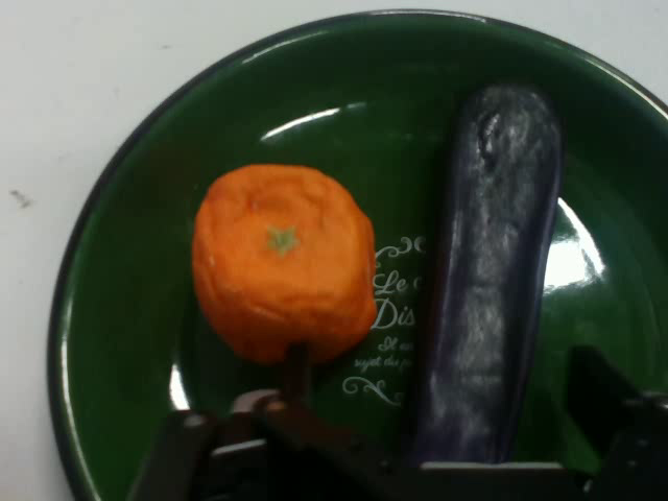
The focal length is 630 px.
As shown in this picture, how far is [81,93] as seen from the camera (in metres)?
0.26

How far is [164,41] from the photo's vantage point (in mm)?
270

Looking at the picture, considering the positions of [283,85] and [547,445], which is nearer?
[547,445]

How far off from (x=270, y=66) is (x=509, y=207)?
99 millimetres

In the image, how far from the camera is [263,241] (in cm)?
18.9

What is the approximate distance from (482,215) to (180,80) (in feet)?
0.46

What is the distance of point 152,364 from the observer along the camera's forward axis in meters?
0.21

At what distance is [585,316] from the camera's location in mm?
220

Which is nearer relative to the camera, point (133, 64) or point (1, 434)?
point (1, 434)

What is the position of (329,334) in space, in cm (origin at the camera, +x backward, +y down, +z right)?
(-18.8, 2.5, -0.2)

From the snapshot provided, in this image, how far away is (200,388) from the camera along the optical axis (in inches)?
8.38

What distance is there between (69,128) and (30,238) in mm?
48

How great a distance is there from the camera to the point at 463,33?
22.6 cm

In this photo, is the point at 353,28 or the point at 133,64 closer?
the point at 353,28

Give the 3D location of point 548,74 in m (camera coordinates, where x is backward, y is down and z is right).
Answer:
(-0.226, -0.062, 0.076)

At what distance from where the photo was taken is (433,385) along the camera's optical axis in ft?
0.60

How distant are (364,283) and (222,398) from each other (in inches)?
2.52

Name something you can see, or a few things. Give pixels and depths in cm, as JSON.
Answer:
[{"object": "green plate", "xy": [116, 346], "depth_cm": 20.1}, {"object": "orange", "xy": [283, 262], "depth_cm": 18.6}, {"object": "purple eggplant", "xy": [491, 283], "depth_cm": 19.1}]
